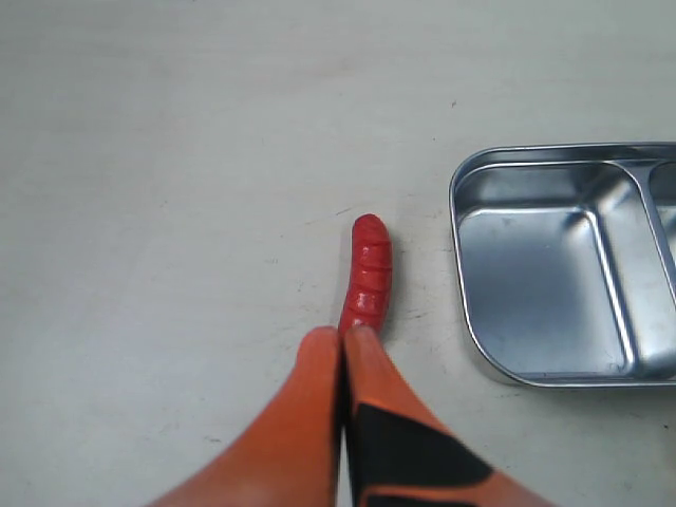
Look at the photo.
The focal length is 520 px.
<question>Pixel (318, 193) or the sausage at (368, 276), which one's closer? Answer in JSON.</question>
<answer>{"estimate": "sausage at (368, 276)"}</answer>
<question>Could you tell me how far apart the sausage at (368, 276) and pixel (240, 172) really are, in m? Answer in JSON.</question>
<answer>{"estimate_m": 0.137}</answer>
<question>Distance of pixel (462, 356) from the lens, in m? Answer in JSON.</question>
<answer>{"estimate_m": 0.341}</answer>
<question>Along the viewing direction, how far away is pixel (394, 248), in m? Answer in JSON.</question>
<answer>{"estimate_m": 0.374}</answer>
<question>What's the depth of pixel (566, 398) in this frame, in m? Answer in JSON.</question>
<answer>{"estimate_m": 0.330}</answer>
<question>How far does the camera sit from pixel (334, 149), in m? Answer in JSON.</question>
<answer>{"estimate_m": 0.410}</answer>
